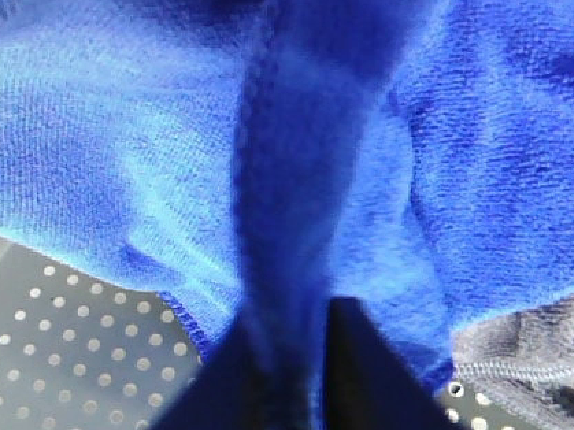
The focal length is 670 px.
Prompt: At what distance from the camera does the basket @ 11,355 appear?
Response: Roughly 26 centimeters

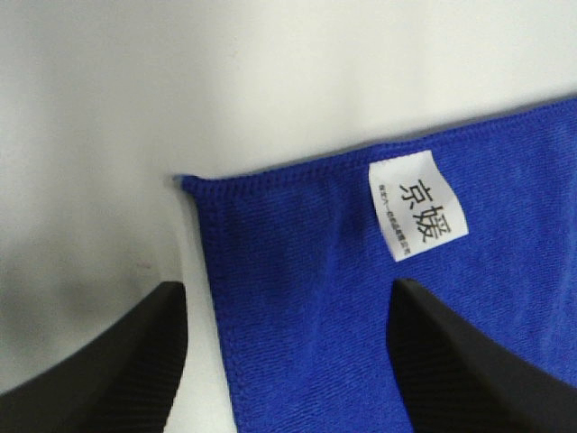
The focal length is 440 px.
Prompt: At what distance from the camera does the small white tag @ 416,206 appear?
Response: Roughly 14 centimeters

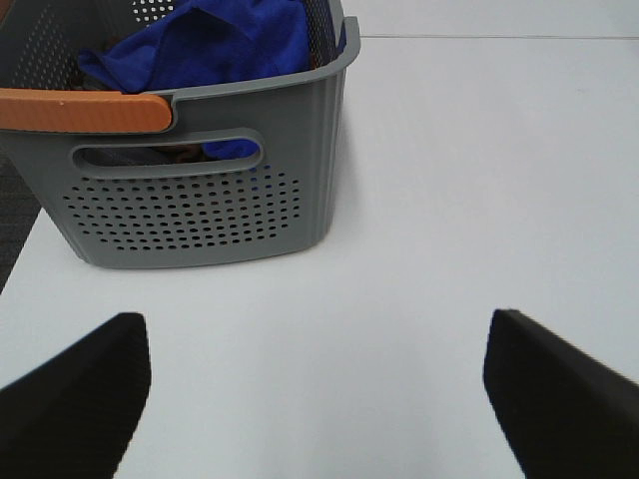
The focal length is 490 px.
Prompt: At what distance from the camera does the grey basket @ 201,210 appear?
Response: Roughly 36 centimeters

